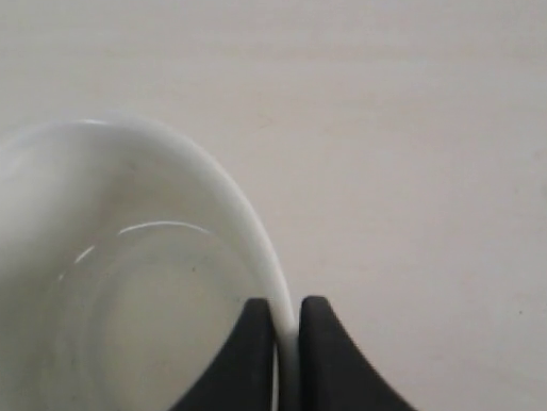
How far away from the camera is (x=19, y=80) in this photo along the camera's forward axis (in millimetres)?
425

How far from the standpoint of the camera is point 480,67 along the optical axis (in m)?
0.284

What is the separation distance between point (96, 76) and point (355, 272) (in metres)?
0.244

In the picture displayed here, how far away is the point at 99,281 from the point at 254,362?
92 mm

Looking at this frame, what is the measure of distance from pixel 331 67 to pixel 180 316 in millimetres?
210

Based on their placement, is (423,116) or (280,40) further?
(280,40)

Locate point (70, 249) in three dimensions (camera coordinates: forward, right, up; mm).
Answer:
(164, -62, -14)

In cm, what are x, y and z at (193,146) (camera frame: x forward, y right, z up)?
(34.4, -5.3, 3.9)

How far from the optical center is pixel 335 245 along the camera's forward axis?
0.296 metres

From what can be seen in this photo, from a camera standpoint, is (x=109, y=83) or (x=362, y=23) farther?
(x=109, y=83)

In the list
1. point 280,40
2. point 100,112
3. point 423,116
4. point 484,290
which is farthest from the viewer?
point 100,112

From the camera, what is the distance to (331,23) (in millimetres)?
325

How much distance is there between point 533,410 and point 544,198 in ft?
0.330

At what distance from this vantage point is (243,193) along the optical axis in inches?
12.74

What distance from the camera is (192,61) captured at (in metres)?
0.362

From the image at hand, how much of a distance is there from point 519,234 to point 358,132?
10.3 cm

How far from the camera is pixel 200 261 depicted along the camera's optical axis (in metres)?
0.158

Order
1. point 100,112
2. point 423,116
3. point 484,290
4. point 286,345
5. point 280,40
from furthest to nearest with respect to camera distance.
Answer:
1. point 100,112
2. point 280,40
3. point 423,116
4. point 484,290
5. point 286,345

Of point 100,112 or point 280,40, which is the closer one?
point 280,40

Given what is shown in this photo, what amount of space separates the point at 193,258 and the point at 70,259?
0.128 feet

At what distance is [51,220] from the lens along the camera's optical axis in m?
0.157

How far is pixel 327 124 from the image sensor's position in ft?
1.025

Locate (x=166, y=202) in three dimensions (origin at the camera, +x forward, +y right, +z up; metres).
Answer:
(0.158, -0.032, 0.001)
